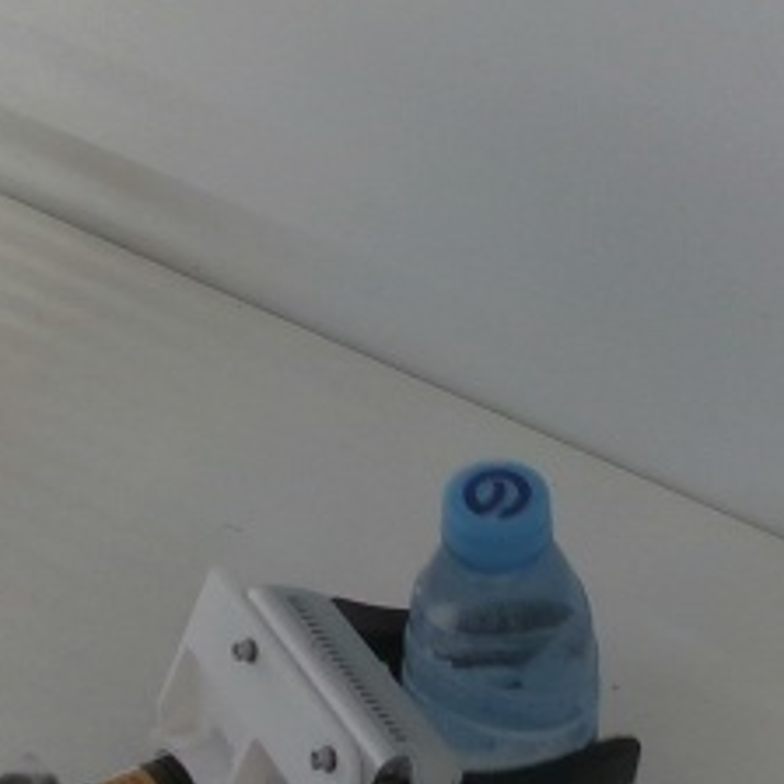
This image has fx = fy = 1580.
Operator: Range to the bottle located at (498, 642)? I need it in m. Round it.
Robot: That's 0.45 metres.
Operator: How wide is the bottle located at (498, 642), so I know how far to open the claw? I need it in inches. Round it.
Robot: The bottle located at (498, 642): about 2 inches.
